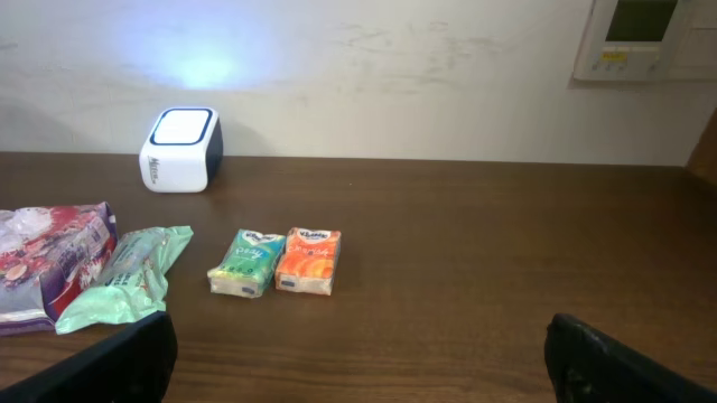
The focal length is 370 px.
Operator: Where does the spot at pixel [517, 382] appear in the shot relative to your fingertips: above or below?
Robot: below
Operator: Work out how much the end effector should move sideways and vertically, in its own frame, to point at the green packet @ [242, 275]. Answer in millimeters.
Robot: 101 mm to the left / 124 mm down
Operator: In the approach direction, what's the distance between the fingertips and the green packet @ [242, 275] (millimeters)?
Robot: 193 mm
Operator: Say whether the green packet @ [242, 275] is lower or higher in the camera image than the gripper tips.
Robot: higher
